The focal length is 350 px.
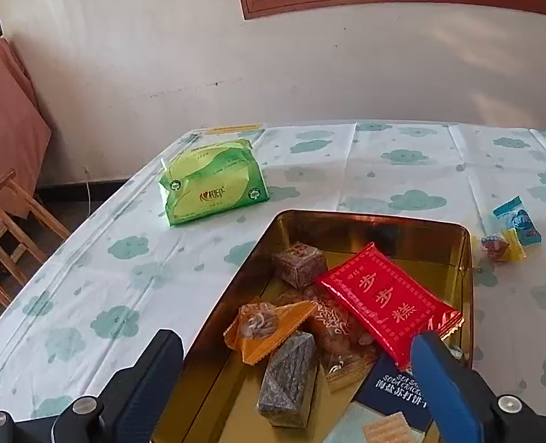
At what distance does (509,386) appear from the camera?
18.3 cm

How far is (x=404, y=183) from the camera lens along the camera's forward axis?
420 millimetres

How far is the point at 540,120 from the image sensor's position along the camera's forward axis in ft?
3.149

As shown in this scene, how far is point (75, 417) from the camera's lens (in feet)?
0.211

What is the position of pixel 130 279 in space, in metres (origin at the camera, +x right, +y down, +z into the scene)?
(-0.167, 0.066, 0.374)

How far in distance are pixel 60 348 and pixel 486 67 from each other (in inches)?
53.14

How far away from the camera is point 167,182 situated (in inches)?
17.18

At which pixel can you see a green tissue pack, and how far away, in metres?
(212, 187), 0.423 metres

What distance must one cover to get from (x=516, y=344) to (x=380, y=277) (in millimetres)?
127

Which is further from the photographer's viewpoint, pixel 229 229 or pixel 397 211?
pixel 229 229

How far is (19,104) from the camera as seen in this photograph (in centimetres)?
163.4

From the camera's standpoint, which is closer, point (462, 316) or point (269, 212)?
point (462, 316)

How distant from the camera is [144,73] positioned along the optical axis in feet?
4.782

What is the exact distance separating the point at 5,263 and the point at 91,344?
86.9 centimetres

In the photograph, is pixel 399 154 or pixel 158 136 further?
pixel 158 136

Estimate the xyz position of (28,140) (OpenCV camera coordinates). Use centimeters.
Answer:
(-152.2, -52.1, 170.6)

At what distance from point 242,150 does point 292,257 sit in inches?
7.67

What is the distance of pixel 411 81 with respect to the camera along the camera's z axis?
109.6 cm
